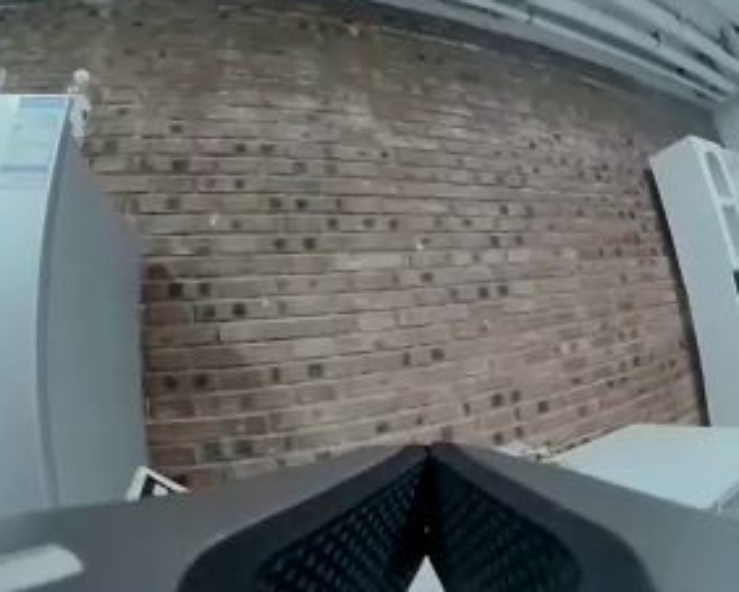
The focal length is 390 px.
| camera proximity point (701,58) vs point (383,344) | Point (383,344) |
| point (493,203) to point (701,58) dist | 6.2 ft |
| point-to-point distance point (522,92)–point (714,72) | 4.9 ft |
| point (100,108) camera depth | 3.3 ft |
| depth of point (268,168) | 3.6 ft |
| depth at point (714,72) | 5.3 ft |
